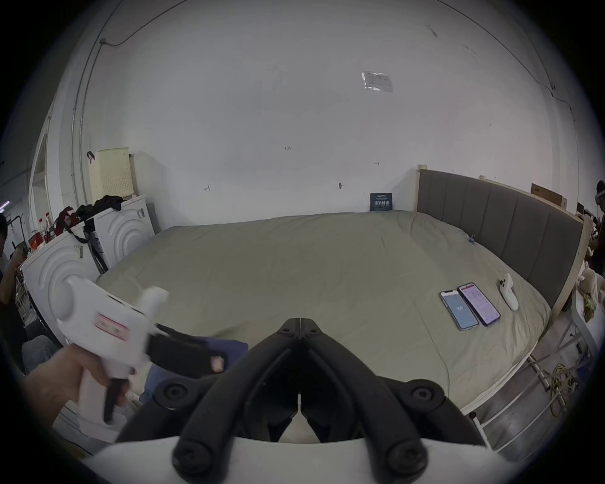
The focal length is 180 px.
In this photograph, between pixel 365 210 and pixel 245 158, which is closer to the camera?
pixel 245 158

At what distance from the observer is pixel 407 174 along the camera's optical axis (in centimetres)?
110.8

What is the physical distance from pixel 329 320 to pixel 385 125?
1.254 metres

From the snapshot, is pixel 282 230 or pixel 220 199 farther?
pixel 220 199

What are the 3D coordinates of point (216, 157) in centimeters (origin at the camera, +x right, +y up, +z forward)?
(-61.1, 60.2, 108.4)

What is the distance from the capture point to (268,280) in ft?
1.772

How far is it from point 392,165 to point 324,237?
80.2 centimetres

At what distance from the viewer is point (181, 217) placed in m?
1.265

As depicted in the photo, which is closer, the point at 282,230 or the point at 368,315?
the point at 368,315

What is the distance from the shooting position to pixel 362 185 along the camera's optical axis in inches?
45.69

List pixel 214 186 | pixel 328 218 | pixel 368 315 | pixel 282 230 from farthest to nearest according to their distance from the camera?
1. pixel 214 186
2. pixel 328 218
3. pixel 282 230
4. pixel 368 315

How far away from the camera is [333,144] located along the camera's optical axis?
105.4 cm

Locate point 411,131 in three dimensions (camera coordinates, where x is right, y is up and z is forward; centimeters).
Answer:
(77.8, 79.5, 97.4)

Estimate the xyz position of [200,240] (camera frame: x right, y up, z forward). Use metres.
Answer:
(-0.567, 0.010, 0.894)

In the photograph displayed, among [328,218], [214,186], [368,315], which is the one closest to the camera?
[368,315]

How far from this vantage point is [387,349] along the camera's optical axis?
29.6cm

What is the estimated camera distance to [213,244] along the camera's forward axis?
0.835 m

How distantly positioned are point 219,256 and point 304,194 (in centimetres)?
72.3

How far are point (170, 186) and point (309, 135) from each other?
114.9cm

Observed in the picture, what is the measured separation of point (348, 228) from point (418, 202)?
2.118ft

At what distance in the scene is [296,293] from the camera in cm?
48.1

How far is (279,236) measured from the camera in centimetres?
85.7

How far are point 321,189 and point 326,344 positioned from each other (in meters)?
1.181
